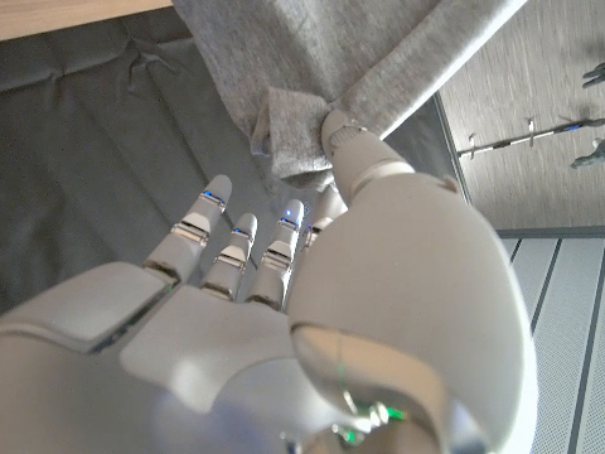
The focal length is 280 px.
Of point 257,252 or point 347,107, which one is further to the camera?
point 257,252

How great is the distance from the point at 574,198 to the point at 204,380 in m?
2.19

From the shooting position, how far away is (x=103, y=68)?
388 mm

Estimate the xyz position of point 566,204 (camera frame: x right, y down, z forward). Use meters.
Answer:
(1.477, -0.111, 1.674)

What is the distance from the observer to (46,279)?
0.34 metres

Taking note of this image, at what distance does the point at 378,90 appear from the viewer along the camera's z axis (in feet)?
0.40

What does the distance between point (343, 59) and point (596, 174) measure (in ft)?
6.73

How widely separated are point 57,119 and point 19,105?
3.8cm

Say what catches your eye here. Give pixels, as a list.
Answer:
- shorts (327, 63)

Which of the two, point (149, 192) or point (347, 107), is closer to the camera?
point (347, 107)

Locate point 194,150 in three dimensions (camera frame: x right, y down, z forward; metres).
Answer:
(-0.182, -0.118, 0.461)

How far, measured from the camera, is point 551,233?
1.77 m

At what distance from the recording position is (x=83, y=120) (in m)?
0.37

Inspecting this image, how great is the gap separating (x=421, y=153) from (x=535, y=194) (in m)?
1.34

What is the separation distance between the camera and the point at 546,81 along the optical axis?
149.3cm

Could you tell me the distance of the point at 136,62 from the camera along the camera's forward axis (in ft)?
1.36

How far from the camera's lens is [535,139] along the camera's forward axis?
1623 mm

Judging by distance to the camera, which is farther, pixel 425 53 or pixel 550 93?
pixel 550 93
